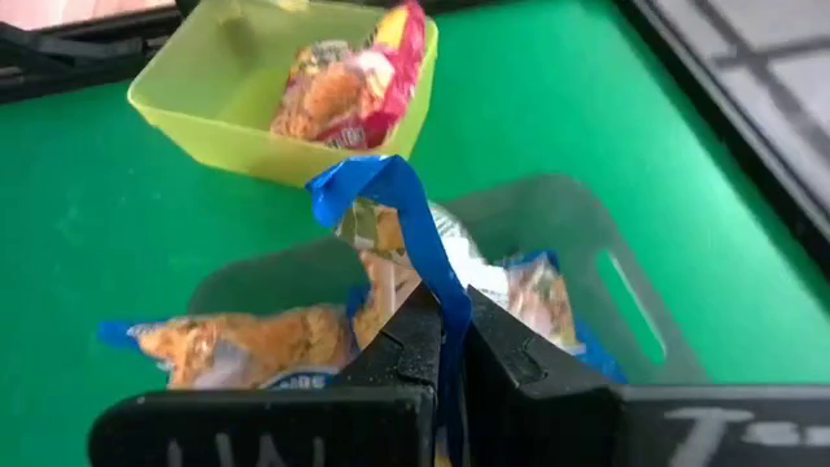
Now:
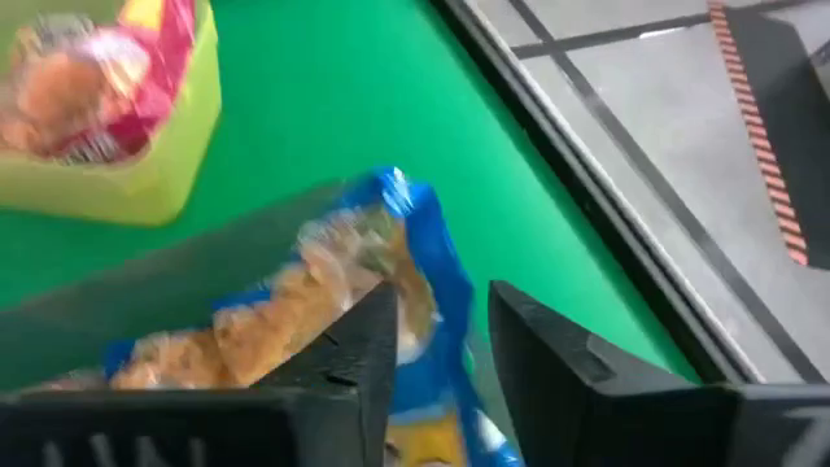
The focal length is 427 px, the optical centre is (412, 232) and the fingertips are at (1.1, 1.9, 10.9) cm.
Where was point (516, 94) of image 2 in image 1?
[719, 106]
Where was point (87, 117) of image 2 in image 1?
[344, 115]
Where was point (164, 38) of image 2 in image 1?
[402, 55]
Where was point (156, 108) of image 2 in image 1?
[396, 108]
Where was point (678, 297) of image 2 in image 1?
out of view
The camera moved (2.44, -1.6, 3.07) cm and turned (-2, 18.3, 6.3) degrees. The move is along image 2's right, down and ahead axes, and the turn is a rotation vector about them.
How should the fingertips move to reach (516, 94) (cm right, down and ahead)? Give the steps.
Same point in image 1: (719, 106)
Lens distortion: small, but there's too little parallax to triangulate reliably
Depth ~ 31.9 cm
Right of the camera ~ 7.9 cm
Down from the camera ~ -10.4 cm
Offset = (right, down, depth) - fingertips = (7.9, -10.4, 31.9) - (1.1, 1.9, 10.9) = (6.8, -12.3, 21.0) cm
Between the fingers? no
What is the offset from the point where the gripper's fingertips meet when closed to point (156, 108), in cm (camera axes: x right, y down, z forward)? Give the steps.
Same point in image 1: (396, 108)
Lens distortion: small
Corrected for the turn = (396, 108) rotated by (2, -18.3, -6.3) degrees = (236, 93)
Shift in x = 236 - 156 = 80 px
Pixels from centre = 236 - 412 = -176 px
Depth = (focal length * move right - pixels from centre * move ahead) / shift = (427 * 2.44 - (-176) * 3.07) / 80 = (1041.88 - (-540.32)) / 80 = 1582.2 / 80 = 19.8 cm
Right of the camera = (x - centre x) * depth / focal length = (156 - 412) * 19.8 / 427 = -11.9 cm
Down from the camera = (y - centre y) * depth / focal length = (108 - 232) * 19.8 / 427 = -5.7 cm
Offset = (right, down, depth) - fingertips = (-11.9, -5.7, 19.8) - (1.1, 1.9, 10.9) = (-13.0, -7.6, 8.9) cm
Between the fingers? no
